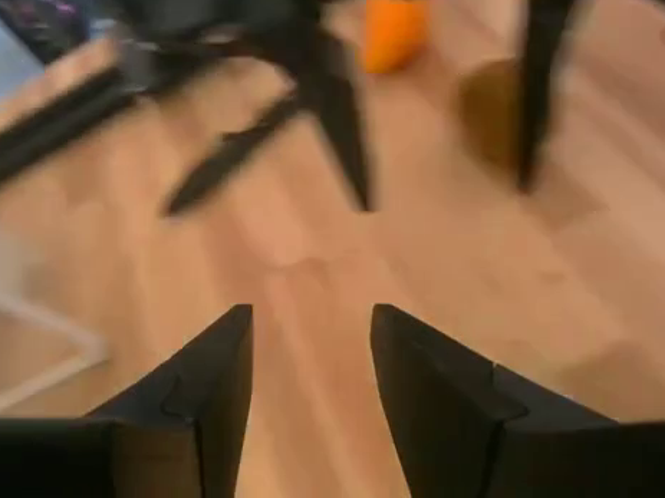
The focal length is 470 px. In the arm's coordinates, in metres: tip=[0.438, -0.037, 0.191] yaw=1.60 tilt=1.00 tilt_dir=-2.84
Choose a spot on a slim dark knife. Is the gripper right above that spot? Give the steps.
Slim dark knife: at (231, 154)
Going straight down, the gripper lands at: (435, 460)
Gap right in the image: about -0.124 m
Gap up in the image: about 0.259 m
Image right, in the arm's axes = (cos(yaw), sin(yaw)) = (cos(1.60), sin(1.60)) = (-0.029, 1.000)
Image up, in the arm's axes = (-sin(yaw), cos(yaw)) = (-1.000, -0.029)
Move = gap right * image right + gap up * image up = -0.124 * (-0.029, 1.000) + 0.259 * (-1.000, -0.029) = (-0.255, -0.132) m
New position = tip + move = (0.438, -0.037) + (-0.255, -0.132) = (0.183, -0.169) m
Length of the move = sqrt((-0.255)^2 + (-0.132)^2) = 0.287 m
Lined up (within 0.02 m)? 0.287 >= 0.02, so no
